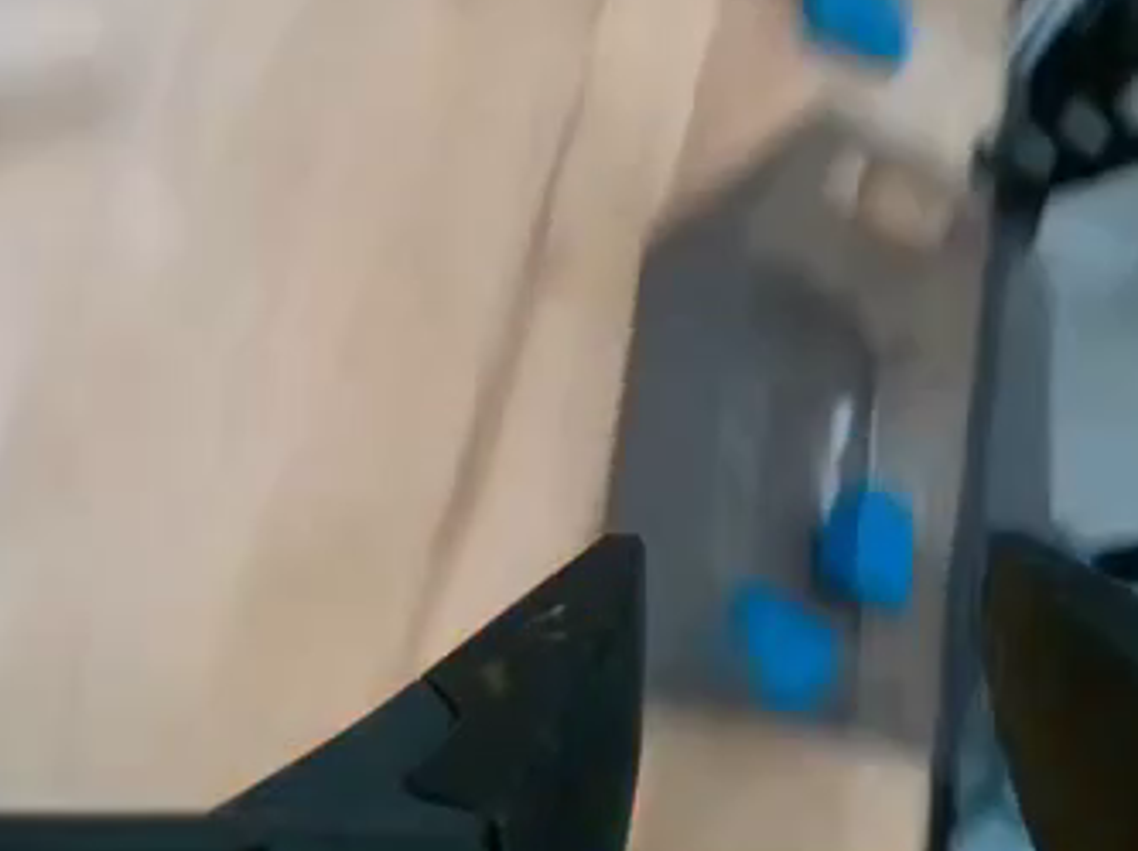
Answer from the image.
Give me the width of the small cube located at (866,545), please. Use cm.
about 3.7 centimetres
What is the depth value of the small cube located at (866,545) in cm?
about 40.3 centimetres
